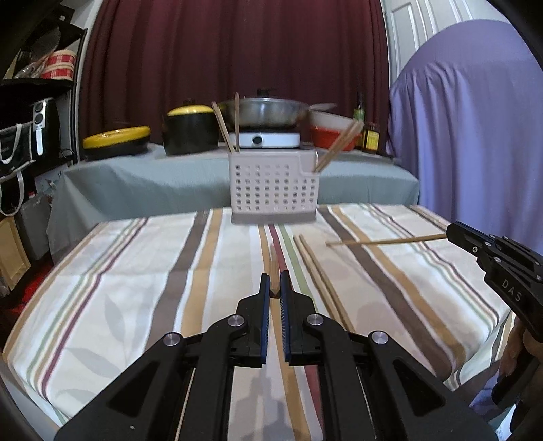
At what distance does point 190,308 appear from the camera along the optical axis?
21.9 cm

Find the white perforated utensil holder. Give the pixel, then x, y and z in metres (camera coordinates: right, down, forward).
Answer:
[274,193], at (0.000, -0.068, 0.412)

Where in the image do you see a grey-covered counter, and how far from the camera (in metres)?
(153, 176), 0.512 metres

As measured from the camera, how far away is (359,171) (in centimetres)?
60.6

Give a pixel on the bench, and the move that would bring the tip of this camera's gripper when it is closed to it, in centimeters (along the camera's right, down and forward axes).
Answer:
(136,271), offset (-21.4, 3.3, 13.5)

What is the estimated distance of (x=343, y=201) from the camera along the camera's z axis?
620mm

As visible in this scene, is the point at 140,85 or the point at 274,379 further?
the point at 140,85

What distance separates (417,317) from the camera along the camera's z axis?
0.201 m

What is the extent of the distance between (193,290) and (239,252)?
0.349ft

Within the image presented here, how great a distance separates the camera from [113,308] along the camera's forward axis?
0.193 metres

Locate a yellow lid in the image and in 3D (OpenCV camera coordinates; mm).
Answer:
[190, 110], at (-274, -387, 563)

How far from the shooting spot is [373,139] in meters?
0.694

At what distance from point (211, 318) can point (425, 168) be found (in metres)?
0.879

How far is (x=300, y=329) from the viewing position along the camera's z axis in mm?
70

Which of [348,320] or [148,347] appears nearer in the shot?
[148,347]

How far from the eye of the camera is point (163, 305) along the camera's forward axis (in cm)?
21.6

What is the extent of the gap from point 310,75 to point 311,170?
81.7cm

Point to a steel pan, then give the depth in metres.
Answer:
(265, 112), 0.542 metres

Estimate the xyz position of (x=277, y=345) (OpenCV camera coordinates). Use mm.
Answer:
(3, 116, 183)

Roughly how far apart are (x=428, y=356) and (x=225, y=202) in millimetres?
552

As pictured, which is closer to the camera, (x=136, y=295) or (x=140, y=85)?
(x=136, y=295)

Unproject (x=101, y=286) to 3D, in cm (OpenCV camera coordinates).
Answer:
(-26.0, 8.8, 22.3)
